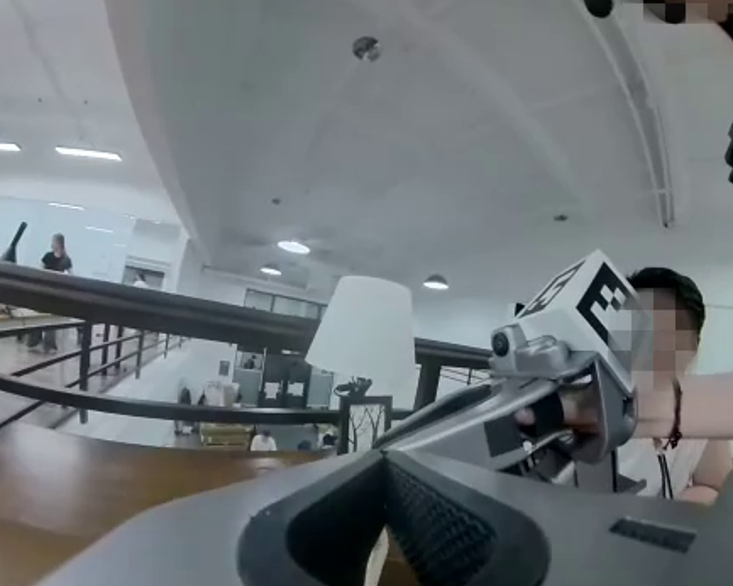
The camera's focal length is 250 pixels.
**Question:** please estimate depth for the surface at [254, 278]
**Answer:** 677cm

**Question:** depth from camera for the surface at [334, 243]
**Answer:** 523cm

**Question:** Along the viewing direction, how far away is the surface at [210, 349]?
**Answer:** 547cm

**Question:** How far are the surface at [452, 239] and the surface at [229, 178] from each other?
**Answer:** 377cm

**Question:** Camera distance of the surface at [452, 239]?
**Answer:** 426cm

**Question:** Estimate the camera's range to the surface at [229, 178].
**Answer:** 370cm

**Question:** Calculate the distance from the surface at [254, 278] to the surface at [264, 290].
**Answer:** 43cm

